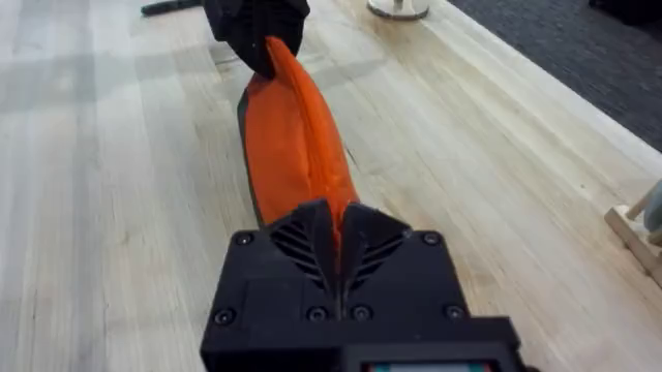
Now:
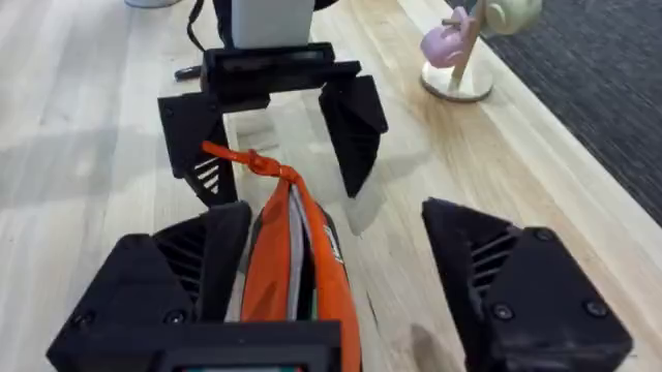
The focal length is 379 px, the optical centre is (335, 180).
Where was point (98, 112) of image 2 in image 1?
[70, 42]
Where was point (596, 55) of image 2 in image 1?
[519, 32]
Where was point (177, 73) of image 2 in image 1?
[143, 9]
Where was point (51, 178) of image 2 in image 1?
[34, 92]
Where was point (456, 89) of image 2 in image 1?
[399, 10]
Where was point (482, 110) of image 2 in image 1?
[423, 24]
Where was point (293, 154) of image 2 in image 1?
hidden
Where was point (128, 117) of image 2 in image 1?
[102, 44]
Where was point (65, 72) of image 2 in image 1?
[28, 14]
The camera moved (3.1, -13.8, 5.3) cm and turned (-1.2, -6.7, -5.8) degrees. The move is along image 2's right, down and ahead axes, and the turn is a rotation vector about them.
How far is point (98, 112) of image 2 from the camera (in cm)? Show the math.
In image 1: (70, 42)
Lens distortion: small
Without the rotation = (70, 42) rotated by (1.2, 6.7, 5.8) degrees = (144, 20)
Parallax in y = 20 - 112 = -92 px
Pixels from centre = 20 - 180 = -160 px
Depth = (focal length * move down - pixels from centre * move ahead) / parallax = (379 * (-13.8) - (-160) * 5.3) / (-92) = (-5230.2 - (-848)) / (-92) = -4382.2 / (-92) = 47.6 cm
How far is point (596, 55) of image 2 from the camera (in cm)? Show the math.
In image 1: (519, 32)
Lens distortion: small
Without the rotation = (519, 32) rotated by (1.2, 6.7, 5.8) degrees = (595, 35)
Parallax in y = 35 - 55 = -20 px
Pixels from centre = 35 - 180 = -145 px
Depth = (focal length * move down - pixels from centre * move ahead) / parallax = (379 * (-13.8) - (-145) * 5.3) / (-20) = (-5230.2 - (-768.5)) / (-20) = -4461.7 / (-20) = 223.1 cm
